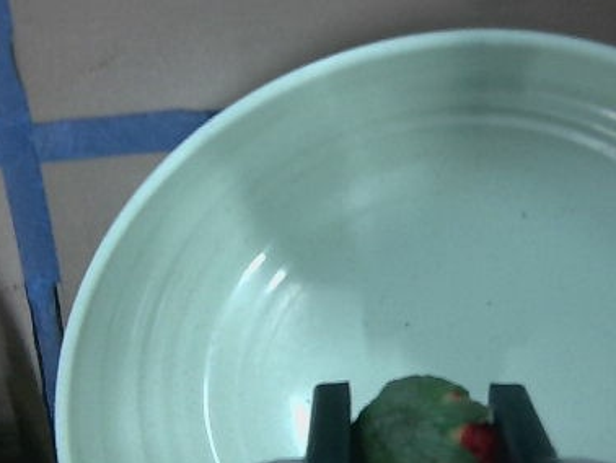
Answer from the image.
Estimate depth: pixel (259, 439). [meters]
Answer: About 0.203 meters
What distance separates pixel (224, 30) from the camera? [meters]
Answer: About 0.183 meters
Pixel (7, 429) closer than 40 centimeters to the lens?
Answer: Yes
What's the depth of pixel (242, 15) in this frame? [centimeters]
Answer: About 18.2 centimeters
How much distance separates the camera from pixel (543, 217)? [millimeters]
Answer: About 182 millimeters
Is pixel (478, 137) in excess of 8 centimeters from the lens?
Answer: Yes
